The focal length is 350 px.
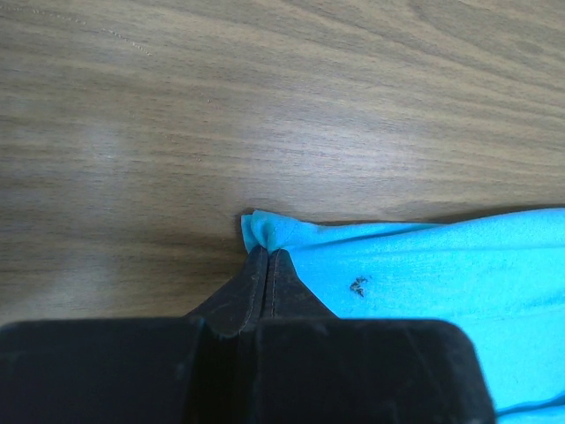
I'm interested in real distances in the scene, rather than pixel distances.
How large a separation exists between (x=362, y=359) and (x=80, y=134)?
0.12 m

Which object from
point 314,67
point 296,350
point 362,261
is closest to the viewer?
point 296,350

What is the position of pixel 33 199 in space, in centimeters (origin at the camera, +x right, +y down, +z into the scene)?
(-8.8, -0.6, 12.0)

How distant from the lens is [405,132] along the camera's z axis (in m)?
0.16

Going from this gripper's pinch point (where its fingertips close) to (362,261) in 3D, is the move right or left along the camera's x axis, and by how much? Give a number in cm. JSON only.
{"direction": "right", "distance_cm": 4.3}

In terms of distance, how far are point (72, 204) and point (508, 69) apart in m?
0.21

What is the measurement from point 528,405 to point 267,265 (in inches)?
10.02

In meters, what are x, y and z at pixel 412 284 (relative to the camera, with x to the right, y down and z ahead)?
(0.067, 0.036, 0.181)

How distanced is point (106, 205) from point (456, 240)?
6.54 inches

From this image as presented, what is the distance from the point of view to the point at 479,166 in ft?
0.61

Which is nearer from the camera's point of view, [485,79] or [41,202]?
[41,202]

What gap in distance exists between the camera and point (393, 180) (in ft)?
0.55

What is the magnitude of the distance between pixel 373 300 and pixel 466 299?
6.2 cm

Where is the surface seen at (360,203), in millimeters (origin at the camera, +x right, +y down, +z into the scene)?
(36, -6, 165)

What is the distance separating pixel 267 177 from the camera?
146 millimetres

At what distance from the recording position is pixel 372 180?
0.538 ft

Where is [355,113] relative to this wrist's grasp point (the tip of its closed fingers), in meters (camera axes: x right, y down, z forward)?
(0.037, -0.062, 0.004)

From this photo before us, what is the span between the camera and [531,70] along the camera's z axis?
18.2 centimetres

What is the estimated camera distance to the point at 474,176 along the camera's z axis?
0.608 feet

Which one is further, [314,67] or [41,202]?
[314,67]

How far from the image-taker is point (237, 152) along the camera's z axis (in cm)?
14.0

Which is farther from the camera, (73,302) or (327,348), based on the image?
(73,302)

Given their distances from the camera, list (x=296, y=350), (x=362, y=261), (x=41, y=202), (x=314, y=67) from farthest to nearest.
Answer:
(x=362, y=261) > (x=314, y=67) > (x=41, y=202) > (x=296, y=350)

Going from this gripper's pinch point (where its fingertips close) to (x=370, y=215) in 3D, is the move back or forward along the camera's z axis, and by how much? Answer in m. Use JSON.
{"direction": "forward", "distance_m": 0.019}

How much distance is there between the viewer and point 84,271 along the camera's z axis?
13.1cm

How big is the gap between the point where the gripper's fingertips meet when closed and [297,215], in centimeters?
2.1

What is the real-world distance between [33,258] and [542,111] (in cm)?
25.6
